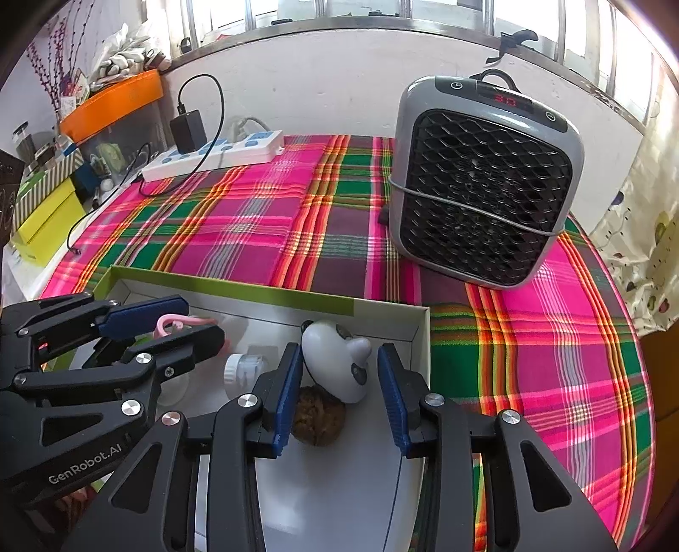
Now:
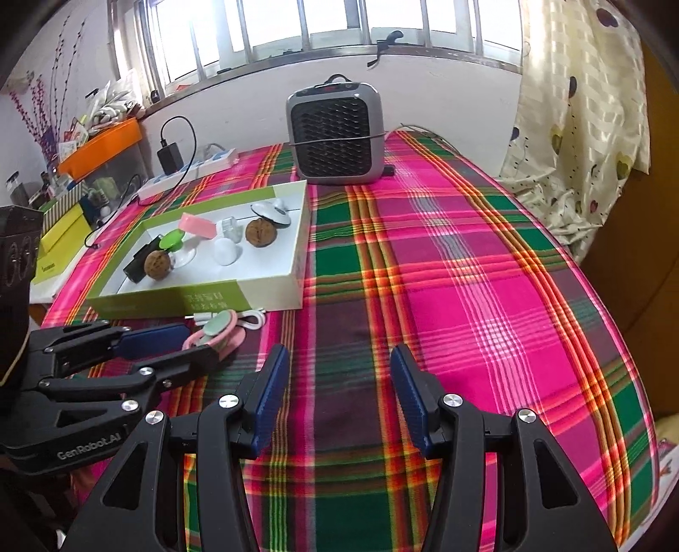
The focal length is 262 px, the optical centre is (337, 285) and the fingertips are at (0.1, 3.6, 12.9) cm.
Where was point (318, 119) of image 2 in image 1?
[468, 154]
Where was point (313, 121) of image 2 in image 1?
[454, 154]
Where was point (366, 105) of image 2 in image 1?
[569, 169]
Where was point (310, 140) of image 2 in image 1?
[441, 196]
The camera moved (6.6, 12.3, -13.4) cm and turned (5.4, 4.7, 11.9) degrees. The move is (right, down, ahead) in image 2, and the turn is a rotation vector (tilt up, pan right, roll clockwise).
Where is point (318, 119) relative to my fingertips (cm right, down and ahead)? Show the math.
Same point in image 1: (468, 154)
Lens distortion: too large to triangulate
Depth: about 25.7 cm
Right of the camera: about -2.2 cm
Down from the camera: about -19.1 cm
Offset = (right, down, depth) - fingertips = (-2.2, -19.1, 25.7) - (0.1, 3.6, 12.9) = (-2.3, -22.7, 12.8) cm
Between the fingers? no
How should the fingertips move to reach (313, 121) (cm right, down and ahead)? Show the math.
Same point in image 1: (454, 154)
Lens distortion: too large to triangulate
Depth: about 26.0 cm
Right of the camera: about -2.8 cm
Down from the camera: about -18.9 cm
Offset = (right, down, depth) - fingertips = (-2.8, -18.9, 26.0) - (0.1, 3.6, 12.9) = (-2.9, -22.5, 13.1) cm
Between the fingers? no
